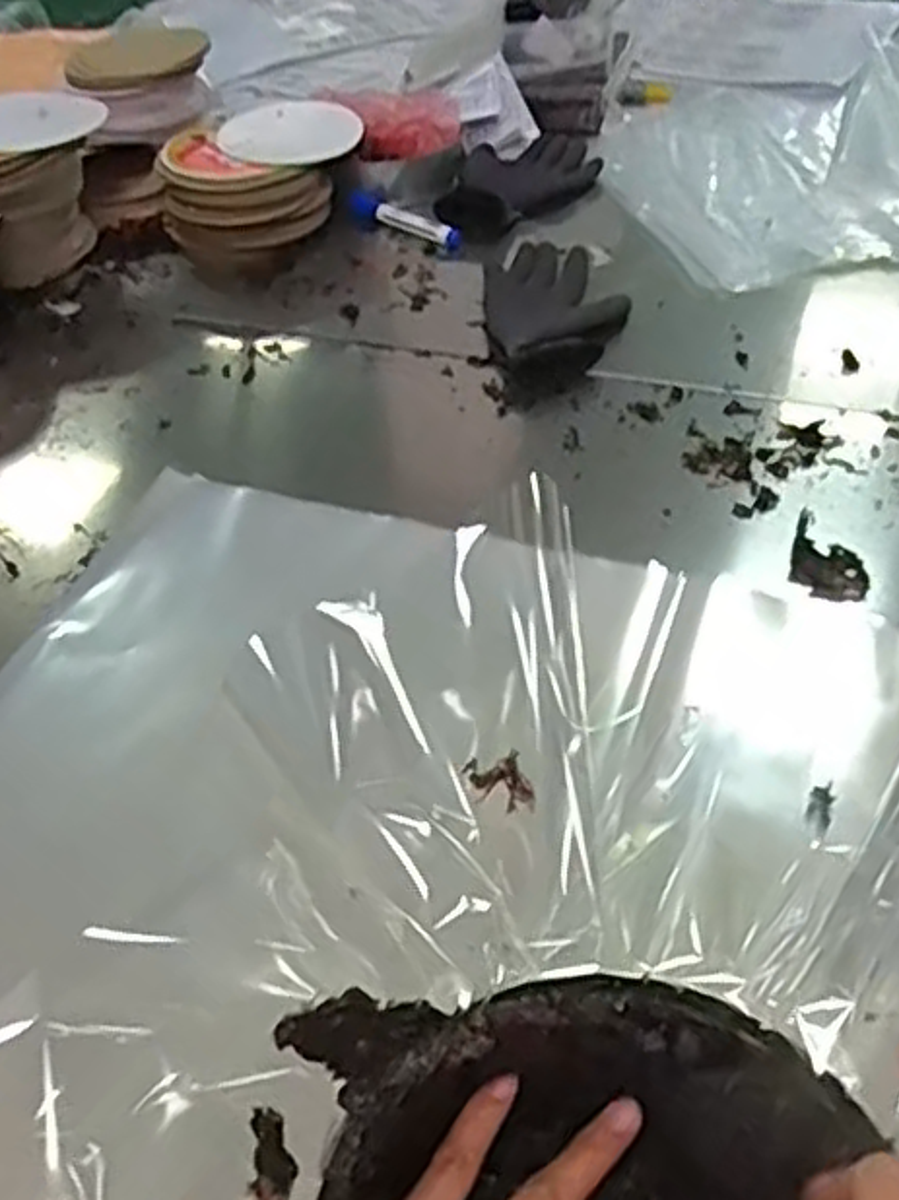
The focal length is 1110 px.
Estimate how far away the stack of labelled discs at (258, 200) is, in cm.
106.3
